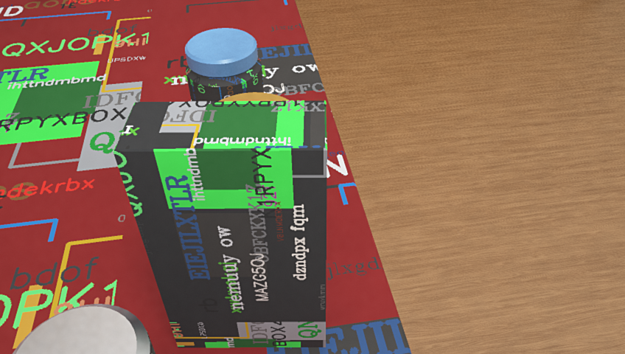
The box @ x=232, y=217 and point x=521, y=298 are 1322 mm apart.
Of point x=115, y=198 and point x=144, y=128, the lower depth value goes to point x=144, y=128.
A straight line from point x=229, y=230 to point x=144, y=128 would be 66 mm long.
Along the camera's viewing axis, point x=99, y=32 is 679 mm out.
